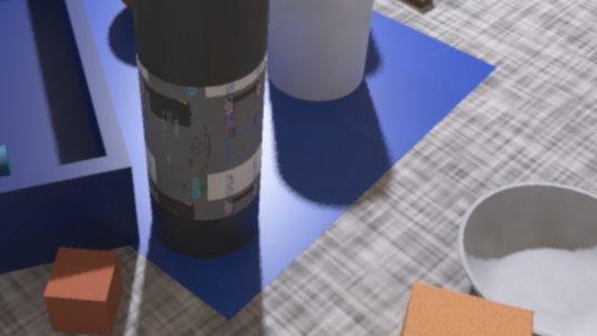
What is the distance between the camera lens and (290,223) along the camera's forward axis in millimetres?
575

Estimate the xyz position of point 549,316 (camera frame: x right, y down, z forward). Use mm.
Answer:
(158, 94, 529)

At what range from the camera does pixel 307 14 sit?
61.3 centimetres

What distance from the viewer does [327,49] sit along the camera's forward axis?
63.5cm

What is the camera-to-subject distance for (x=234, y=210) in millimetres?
523

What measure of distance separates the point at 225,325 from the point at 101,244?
103mm

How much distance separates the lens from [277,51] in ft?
2.152

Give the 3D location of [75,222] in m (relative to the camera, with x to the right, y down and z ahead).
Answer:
(-0.144, 0.035, 0.517)

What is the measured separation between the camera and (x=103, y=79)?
55.8cm

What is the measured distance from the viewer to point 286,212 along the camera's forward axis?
0.582 metres

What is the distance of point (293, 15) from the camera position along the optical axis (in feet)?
2.035

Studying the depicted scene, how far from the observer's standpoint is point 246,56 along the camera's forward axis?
1.447 feet

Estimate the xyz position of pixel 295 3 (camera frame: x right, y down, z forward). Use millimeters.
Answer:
(-3, -125, 612)
